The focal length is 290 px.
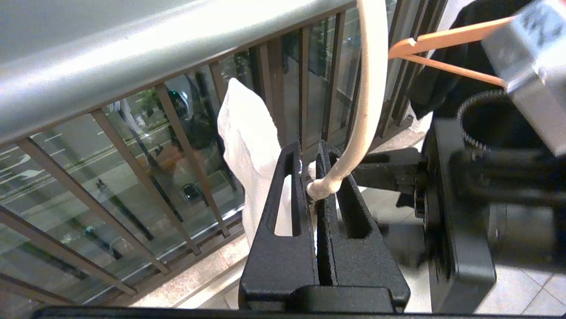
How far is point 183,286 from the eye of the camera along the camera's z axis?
106.5 cm

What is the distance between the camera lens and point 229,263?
1.111 m

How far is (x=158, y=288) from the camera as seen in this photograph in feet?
3.493

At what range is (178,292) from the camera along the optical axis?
1055 millimetres
